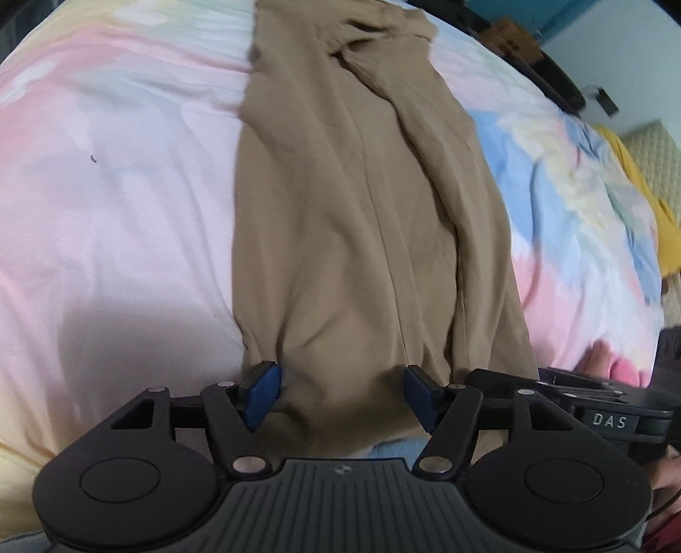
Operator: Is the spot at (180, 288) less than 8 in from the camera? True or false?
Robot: true
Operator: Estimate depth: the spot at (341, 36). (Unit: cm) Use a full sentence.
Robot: Along the camera's viewing axis, the spot at (341, 36) is 26.2 cm out.
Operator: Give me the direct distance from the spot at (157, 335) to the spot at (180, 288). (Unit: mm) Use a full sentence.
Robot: A straight line from the spot at (157, 335) to the spot at (180, 288) would be 27 mm long.
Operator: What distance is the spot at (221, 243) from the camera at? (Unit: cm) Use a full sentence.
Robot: In this image, the depth of the spot at (221, 243) is roughly 16.2 cm.
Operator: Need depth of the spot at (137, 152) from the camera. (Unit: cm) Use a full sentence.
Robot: The spot at (137, 152) is at a depth of 14.8 cm.
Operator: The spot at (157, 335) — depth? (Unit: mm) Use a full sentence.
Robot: The depth of the spot at (157, 335) is 133 mm.
